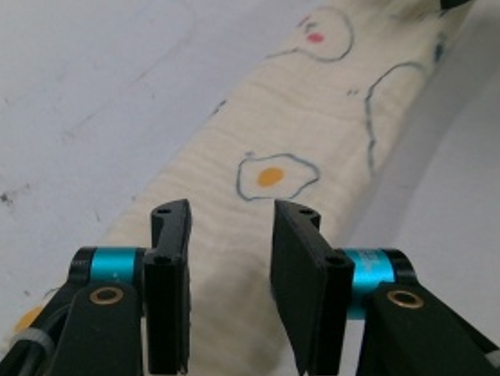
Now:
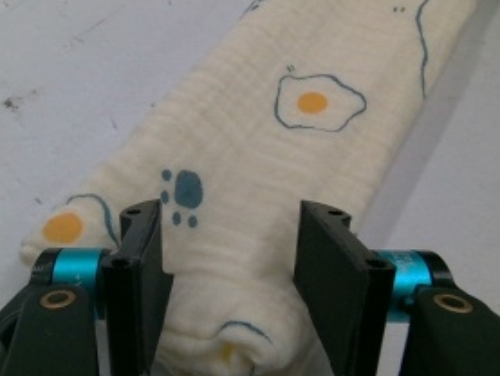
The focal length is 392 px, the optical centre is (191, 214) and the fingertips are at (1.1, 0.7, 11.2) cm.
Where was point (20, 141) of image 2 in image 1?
[13, 235]
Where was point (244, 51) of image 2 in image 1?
[204, 149]
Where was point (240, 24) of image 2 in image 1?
[202, 128]
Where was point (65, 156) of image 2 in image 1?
[53, 249]
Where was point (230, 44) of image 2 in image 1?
[191, 146]
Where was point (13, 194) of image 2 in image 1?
[4, 286]
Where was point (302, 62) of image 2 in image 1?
[260, 147]
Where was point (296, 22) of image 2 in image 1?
[253, 117]
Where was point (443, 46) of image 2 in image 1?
[389, 127]
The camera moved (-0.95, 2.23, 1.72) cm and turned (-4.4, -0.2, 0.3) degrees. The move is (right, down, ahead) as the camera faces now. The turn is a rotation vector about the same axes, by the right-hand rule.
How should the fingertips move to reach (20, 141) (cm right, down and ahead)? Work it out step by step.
Same point in image 1: (13, 235)
Lens distortion: small
With the camera's turn undone = (13, 235) rotated by (4.4, 0.2, -0.3) degrees = (15, 206)
Shift in y = 206 - 141 = 65 px
Pixels from centre = 206 - 214 = -8 px
Depth = (focal length * move down - pixels from centre * move ahead) / shift = (392 * 2.23 - (-8) * 1.72) / 65 = (874.16 - (-13.76)) / 65 = 887.92 / 65 = 13.7 cm
Right of the camera = (x - centre x) * depth / focal length = (20 - 191) * 13.7 / 392 = -6.0 cm
Down from the camera = (y - centre y) * depth / focal length = (141 - 214) * 13.7 / 392 = -2.6 cm
From the fingertips = (right, down, depth) - fingertips = (-6.0, -2.6, 13.7) - (1.1, 0.7, 11.2) = (-7.1, -3.3, 2.5) cm
Is that point where the fingertips would close? no
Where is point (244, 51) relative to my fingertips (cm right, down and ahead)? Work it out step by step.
Same point in image 1: (204, 149)
Lens distortion: small
With the camera's turn undone = (204, 149) rotated by (4.4, 0.2, -0.3) degrees = (205, 118)
Shift in y = 118 - 51 = 67 px
Pixels from centre = 118 - 214 = -96 px
Depth = (focal length * move down - pixels from centre * move ahead) / shift = (392 * 2.23 - (-96) * 1.72) / 67 = (874.16 - (-165.12)) / 67 = 1039.28 / 67 = 15.5 cm
Right of the camera = (x - centre x) * depth / focal length = (244 - 191) * 15.5 / 392 = 2.1 cm
Down from the camera = (y - centre y) * depth / focal length = (51 - 214) * 15.5 / 392 = -6.4 cm
From the fingertips = (right, down, depth) - fingertips = (2.1, -6.4, 15.5) - (1.1, 0.7, 11.2) = (1.0, -7.1, 4.3) cm
Is that point where the fingertips would close? no
